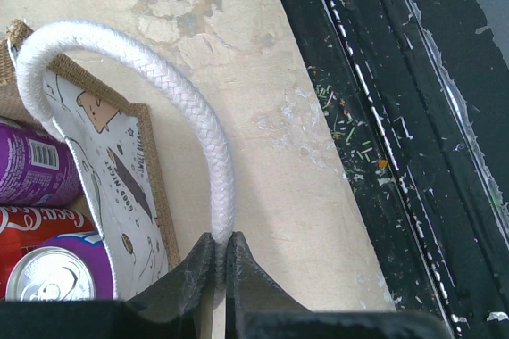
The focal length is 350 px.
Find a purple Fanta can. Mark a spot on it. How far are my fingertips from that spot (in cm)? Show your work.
Where the fingertips would meet: pixel (223, 241), depth ~ 14.8 cm
Purple Fanta can: pixel (9, 162), depth ~ 22.2 cm
Ahead = object depth - fingertip depth = 22.2 - 14.8 = 7.4 cm
Right of the fingertips ~ -14.3 cm
Down from the fingertips ~ -3.8 cm
Distance = sqrt(ahead**2 + right**2 + down**2) = sqrt(7.4**2 + (-14.3)**2 + (-3.8)**2) = 16.5 cm
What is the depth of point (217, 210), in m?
0.127
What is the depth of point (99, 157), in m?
0.210
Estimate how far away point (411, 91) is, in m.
0.290
